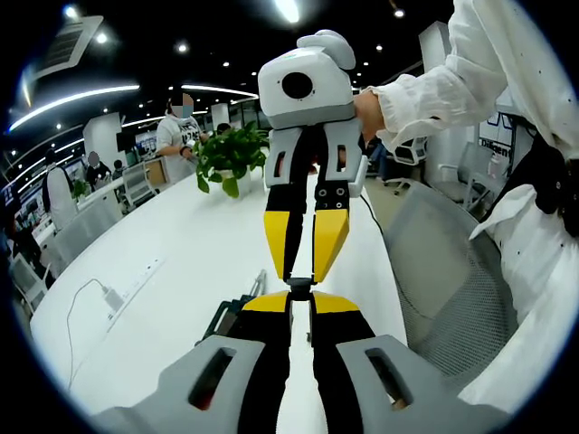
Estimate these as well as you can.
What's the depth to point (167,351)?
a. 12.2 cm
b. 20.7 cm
b
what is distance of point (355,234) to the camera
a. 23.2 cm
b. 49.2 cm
b
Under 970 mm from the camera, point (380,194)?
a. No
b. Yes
a
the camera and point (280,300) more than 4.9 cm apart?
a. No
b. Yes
b
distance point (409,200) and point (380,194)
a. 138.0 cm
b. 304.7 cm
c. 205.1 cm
c
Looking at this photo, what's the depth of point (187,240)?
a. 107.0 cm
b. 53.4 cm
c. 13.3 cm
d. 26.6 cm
b
